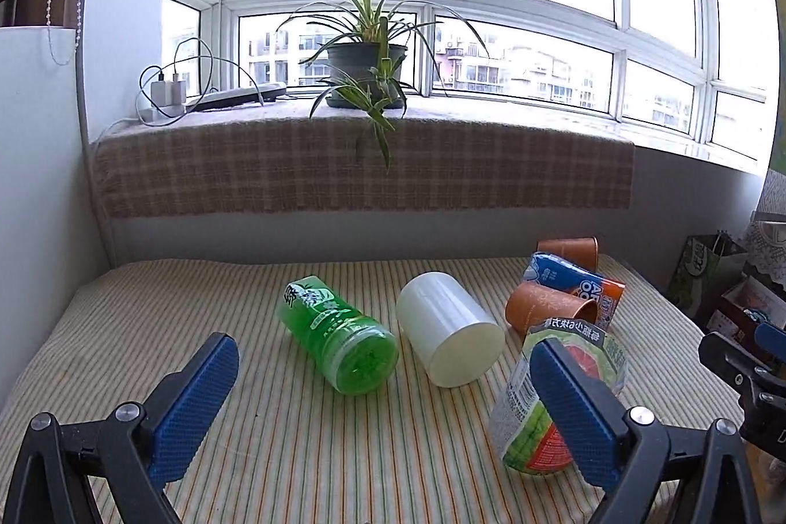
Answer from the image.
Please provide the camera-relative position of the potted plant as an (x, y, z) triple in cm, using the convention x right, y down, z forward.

-2.6, -29.8, 53.8

